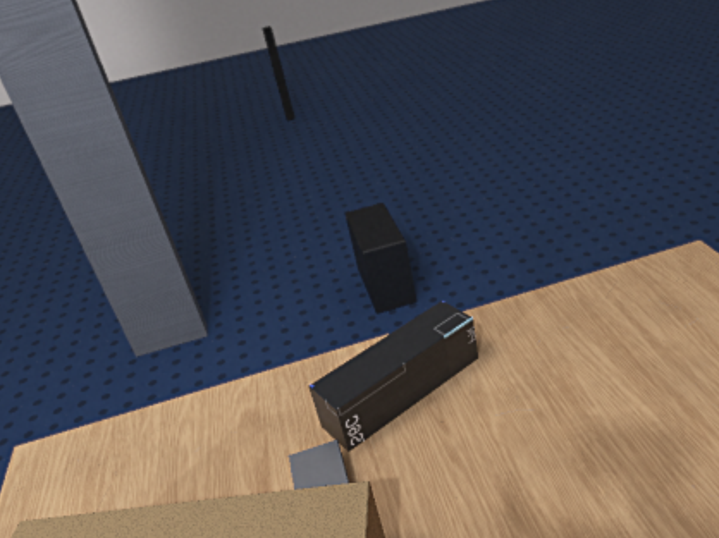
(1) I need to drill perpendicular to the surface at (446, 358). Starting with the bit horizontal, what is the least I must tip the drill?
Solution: 0°
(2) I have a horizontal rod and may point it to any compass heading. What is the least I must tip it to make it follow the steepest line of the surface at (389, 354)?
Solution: 0°
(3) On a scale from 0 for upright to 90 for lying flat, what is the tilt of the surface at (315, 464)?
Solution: 90°
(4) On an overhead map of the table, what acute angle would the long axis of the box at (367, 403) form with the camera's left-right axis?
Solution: 36°
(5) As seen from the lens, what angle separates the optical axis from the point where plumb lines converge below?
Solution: 58°
